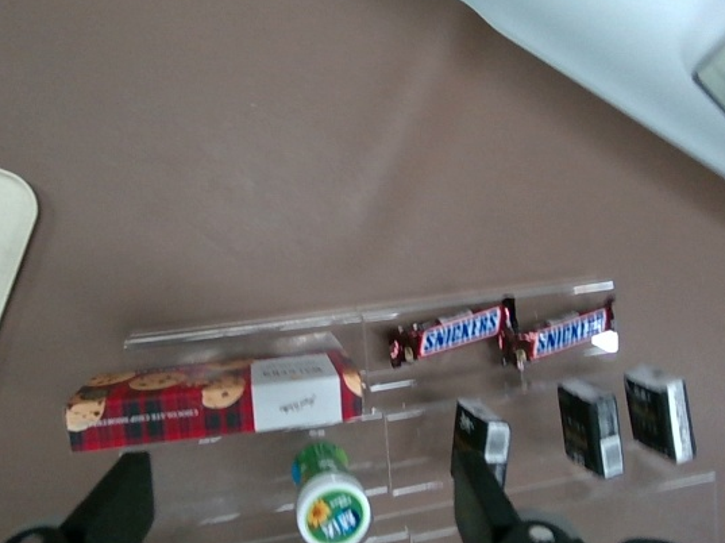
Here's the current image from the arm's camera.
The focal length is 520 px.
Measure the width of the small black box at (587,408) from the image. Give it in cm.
5.1

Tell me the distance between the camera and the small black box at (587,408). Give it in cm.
45.4

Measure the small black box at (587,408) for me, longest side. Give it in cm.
8.0

